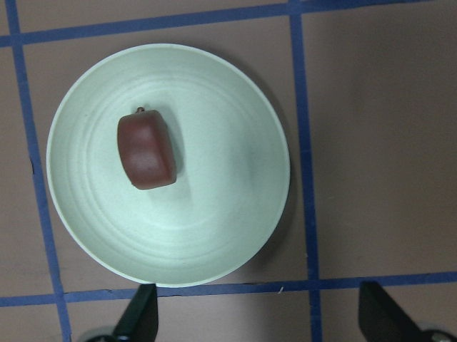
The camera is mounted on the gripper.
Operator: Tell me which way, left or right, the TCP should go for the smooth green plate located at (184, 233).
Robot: left
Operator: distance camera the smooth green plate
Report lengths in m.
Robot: 0.297
